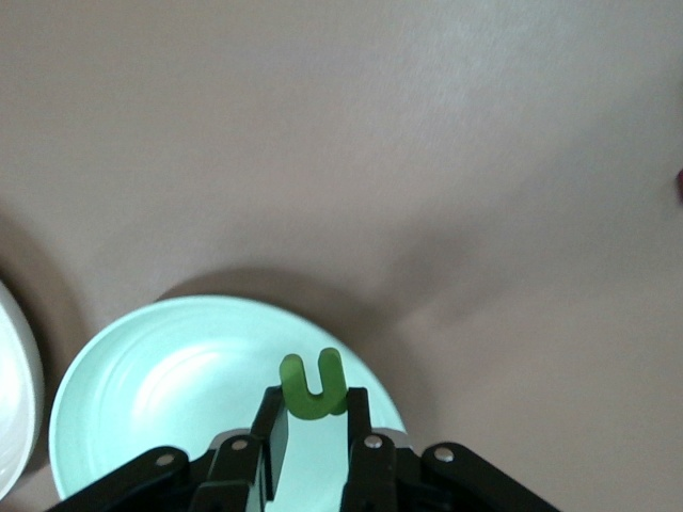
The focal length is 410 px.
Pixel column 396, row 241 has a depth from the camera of 8.4 in.
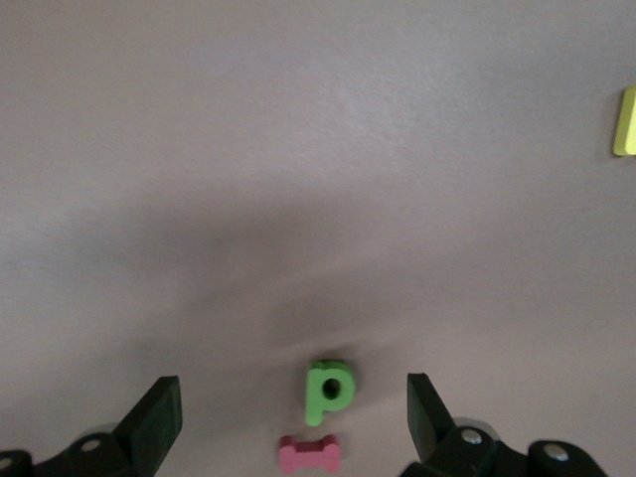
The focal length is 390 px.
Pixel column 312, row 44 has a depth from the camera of 6.8 in.
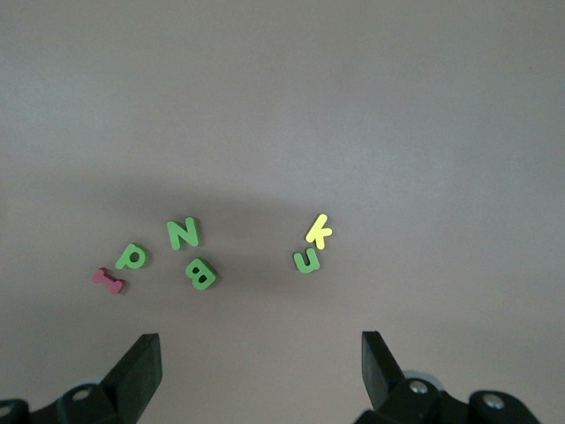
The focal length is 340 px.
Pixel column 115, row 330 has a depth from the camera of 14.9 in.
